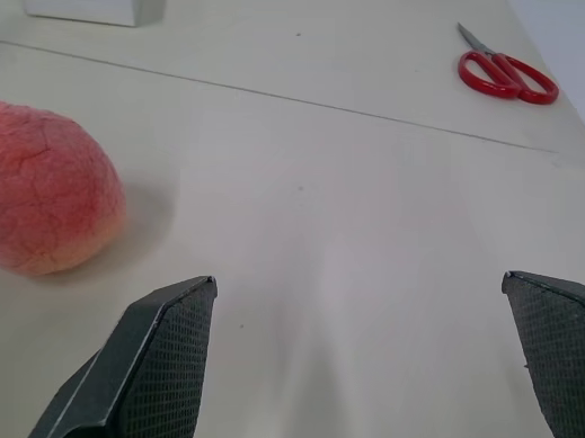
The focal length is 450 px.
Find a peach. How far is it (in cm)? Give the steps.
Pixel: (37, 187)
Endpoints: (45, 110), (45, 274)
Apparent span = 274 − 110 = 164 px
Physical span ≈ 6.1 cm
Depth = focal length × physical span ÷ apparent span = 450 × 6.1 ÷ 164 = 16.7 cm
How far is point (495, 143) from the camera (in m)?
0.298
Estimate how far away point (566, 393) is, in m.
0.077
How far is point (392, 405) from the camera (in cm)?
15.9
